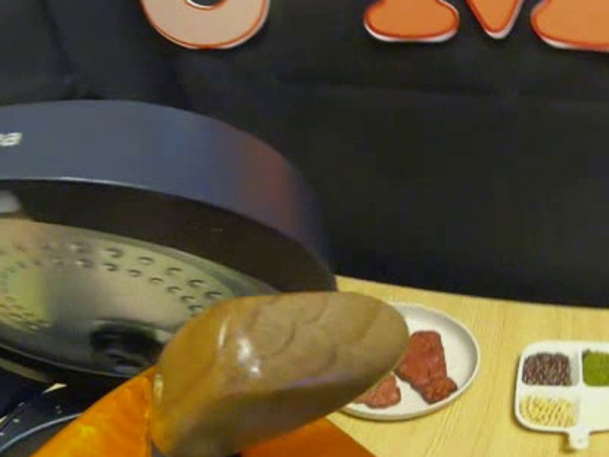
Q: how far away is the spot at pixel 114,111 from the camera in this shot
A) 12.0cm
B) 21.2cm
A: A
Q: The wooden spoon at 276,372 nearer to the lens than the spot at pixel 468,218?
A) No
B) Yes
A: B
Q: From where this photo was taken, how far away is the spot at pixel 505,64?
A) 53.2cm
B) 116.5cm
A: A
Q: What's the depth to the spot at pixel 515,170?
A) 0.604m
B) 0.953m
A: A
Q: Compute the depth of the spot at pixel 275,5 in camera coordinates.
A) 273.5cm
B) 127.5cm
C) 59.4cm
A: C
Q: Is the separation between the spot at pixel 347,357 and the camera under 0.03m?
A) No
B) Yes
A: A
